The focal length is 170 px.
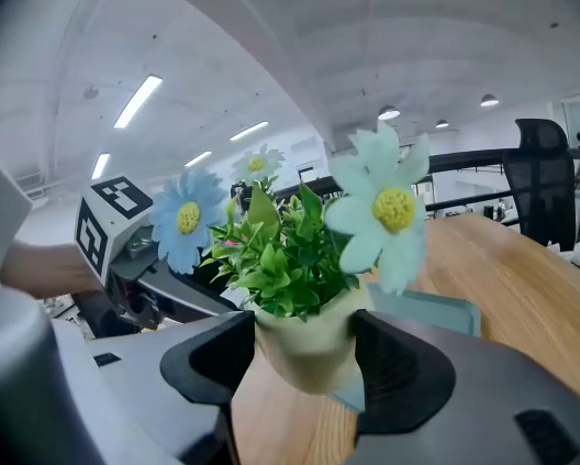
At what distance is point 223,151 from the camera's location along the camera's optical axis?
5.53 m

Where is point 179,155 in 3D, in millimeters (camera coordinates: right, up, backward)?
(-4180, 2830, -5395)

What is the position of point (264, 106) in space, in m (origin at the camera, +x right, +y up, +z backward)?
(-0.820, 3.627, -4.124)

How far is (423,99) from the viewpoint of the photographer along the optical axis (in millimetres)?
3703

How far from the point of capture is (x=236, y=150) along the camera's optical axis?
544.5cm

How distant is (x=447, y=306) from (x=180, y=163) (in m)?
7.21

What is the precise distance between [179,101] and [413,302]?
485.4 centimetres

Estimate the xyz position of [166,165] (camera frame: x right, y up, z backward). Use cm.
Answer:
(-437.5, 230.5, -498.5)

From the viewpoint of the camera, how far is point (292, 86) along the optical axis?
155.2cm

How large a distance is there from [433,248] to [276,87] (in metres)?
4.82

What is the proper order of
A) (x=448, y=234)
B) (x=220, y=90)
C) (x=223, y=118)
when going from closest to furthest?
(x=448, y=234) < (x=220, y=90) < (x=223, y=118)

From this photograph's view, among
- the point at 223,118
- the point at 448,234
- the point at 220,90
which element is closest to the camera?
the point at 448,234

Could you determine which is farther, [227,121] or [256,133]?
[256,133]

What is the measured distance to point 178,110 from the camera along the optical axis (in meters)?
3.13

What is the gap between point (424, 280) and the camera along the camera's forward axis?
0.982ft

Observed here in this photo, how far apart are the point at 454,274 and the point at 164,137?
20.414 ft

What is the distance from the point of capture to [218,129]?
185.95 inches

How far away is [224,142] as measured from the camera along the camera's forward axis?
17.470ft

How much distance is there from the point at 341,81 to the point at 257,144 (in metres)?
3.19

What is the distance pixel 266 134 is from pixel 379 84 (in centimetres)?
386.8

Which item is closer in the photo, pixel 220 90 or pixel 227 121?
pixel 220 90

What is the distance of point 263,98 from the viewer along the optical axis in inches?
147.94
